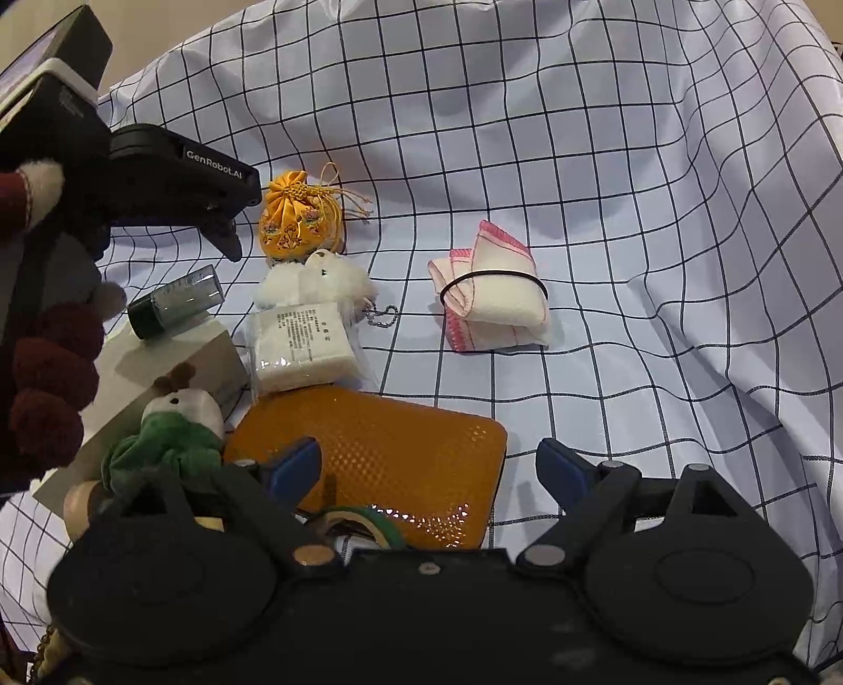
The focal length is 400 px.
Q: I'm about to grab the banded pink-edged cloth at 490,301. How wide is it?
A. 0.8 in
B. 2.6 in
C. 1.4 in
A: B. 2.6 in
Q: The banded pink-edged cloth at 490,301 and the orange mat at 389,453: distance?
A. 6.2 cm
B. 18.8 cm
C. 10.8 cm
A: C. 10.8 cm
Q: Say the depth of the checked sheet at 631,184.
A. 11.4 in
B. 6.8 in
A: A. 11.4 in
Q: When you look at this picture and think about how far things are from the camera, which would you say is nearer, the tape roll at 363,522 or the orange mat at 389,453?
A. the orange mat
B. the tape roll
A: B. the tape roll
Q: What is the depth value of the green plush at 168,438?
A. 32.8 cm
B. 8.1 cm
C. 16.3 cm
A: C. 16.3 cm
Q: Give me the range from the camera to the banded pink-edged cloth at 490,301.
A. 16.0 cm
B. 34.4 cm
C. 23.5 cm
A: C. 23.5 cm
